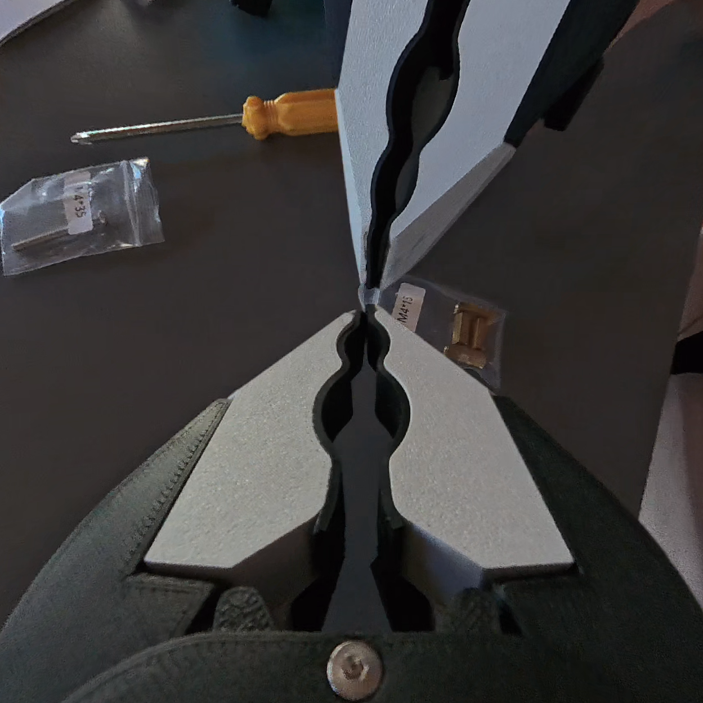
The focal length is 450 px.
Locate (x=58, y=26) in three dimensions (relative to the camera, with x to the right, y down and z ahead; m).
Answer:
(-0.151, -0.169, 0.243)

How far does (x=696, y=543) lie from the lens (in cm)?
16.9

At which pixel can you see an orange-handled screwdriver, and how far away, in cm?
[202,118], 20.7 cm

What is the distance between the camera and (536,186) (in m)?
0.209

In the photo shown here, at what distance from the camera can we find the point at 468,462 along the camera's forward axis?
80 mm

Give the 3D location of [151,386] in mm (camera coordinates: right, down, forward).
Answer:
(-72, 13, 168)

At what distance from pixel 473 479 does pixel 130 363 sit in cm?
14.0

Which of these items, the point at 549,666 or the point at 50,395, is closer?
the point at 549,666

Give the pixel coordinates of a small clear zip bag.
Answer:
(457, 332)

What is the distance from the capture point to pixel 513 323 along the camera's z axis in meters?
0.181

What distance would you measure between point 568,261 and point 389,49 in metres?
0.113

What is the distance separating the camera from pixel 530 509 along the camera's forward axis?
71 millimetres

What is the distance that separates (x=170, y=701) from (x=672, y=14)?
14.91 inches

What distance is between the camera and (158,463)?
8.2 cm

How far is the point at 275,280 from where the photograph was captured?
186 millimetres

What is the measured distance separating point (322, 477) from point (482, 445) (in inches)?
1.18

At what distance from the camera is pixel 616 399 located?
0.555 ft

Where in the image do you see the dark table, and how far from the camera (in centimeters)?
(121,370), 17.0 centimeters
